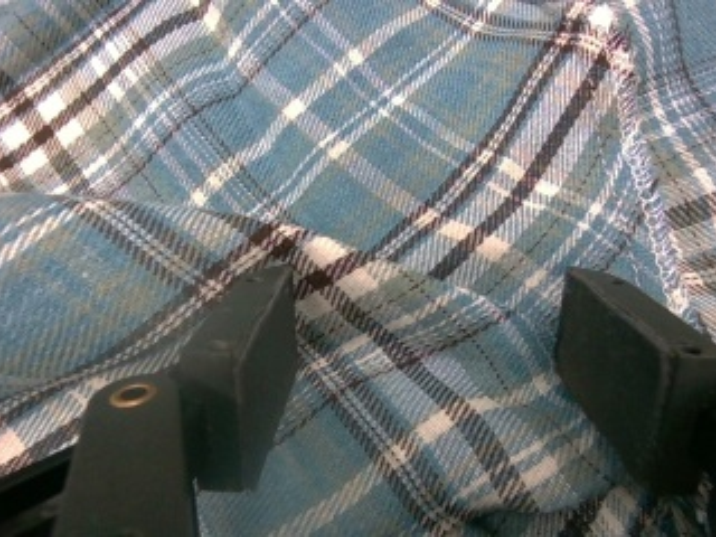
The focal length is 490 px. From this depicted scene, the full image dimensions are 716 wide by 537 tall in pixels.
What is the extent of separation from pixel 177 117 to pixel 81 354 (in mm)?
65

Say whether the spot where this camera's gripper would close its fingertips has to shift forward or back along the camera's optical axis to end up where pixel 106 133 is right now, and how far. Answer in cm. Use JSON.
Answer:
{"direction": "forward", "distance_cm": 2.1}

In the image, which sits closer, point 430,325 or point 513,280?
point 430,325

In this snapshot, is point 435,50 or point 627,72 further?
point 435,50

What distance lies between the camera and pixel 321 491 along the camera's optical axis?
90 mm

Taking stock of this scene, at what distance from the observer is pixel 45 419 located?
10.7 cm

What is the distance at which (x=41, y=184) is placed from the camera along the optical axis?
12.9 cm

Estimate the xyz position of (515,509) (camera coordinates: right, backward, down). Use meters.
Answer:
(0.026, -0.078, 0.040)

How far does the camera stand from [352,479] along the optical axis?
0.301ft

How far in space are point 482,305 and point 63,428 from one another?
0.303 ft

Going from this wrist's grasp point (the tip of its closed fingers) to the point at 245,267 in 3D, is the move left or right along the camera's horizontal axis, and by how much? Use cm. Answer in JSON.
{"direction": "left", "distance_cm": 3.6}

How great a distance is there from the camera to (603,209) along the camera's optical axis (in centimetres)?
11.1

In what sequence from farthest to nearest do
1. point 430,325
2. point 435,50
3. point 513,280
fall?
point 435,50 → point 513,280 → point 430,325

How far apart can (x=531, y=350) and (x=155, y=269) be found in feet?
0.26

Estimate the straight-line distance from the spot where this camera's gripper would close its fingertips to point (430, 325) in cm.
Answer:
2.3

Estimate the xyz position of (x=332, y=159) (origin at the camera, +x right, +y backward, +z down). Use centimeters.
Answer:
(-0.6, -12.4, -2.8)

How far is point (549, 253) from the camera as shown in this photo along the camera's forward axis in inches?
4.37

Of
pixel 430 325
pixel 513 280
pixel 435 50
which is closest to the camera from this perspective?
pixel 430 325

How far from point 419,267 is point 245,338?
53 millimetres

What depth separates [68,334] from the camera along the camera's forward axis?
0.11m

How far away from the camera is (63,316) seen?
0.10 metres

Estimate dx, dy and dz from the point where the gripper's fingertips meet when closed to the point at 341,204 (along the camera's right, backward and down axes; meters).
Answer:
(-0.019, -0.008, -0.022)

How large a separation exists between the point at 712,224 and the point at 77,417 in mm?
146

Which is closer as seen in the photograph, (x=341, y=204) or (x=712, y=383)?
(x=712, y=383)

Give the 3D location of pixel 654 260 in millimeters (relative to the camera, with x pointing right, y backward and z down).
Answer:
(67, -105, -2)

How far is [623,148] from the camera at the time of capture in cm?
11.4

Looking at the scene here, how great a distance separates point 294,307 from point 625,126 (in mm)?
91
